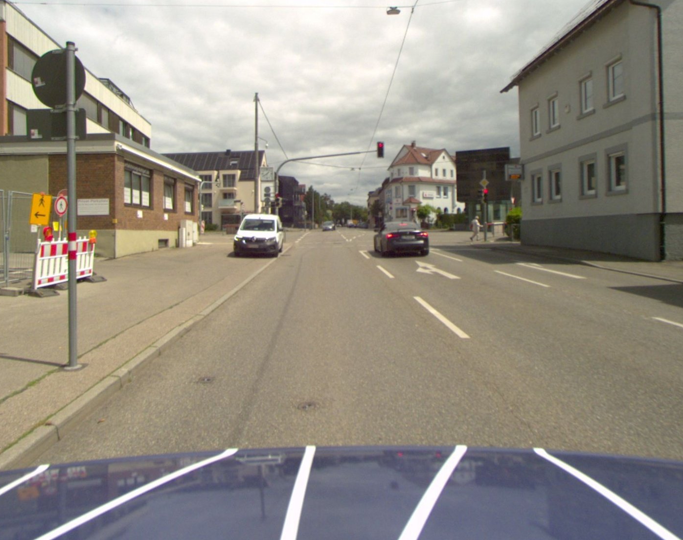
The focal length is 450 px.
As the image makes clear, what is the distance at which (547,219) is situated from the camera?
67.2 ft

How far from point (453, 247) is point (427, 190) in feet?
158

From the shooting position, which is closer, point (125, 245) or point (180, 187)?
point (125, 245)

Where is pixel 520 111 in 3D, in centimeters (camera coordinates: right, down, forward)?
(886, -798, 2225)

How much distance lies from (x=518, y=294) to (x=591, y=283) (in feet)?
9.48

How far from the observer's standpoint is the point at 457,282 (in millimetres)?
11306

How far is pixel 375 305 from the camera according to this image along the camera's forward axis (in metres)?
8.60

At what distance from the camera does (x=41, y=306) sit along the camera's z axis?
8246mm

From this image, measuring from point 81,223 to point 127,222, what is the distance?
1.57 metres

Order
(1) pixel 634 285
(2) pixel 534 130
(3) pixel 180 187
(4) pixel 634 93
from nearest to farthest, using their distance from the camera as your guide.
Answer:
1. (1) pixel 634 285
2. (4) pixel 634 93
3. (2) pixel 534 130
4. (3) pixel 180 187

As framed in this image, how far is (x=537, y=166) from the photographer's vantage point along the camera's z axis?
68.9 ft

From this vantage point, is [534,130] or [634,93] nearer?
[634,93]

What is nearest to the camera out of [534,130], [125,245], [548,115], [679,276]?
[679,276]

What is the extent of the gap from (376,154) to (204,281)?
17.6 metres

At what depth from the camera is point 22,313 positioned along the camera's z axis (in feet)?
24.8

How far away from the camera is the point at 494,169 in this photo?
53.0 meters

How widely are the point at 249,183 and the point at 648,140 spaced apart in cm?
5658

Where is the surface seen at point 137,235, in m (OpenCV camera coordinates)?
(-8.41, -1.43, 17.64)

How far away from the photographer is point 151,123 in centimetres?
3989

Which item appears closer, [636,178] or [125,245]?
[636,178]

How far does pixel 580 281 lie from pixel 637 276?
185 cm

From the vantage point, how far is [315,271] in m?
14.2

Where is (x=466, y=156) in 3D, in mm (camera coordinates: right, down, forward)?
(14929, -13946, 54027)
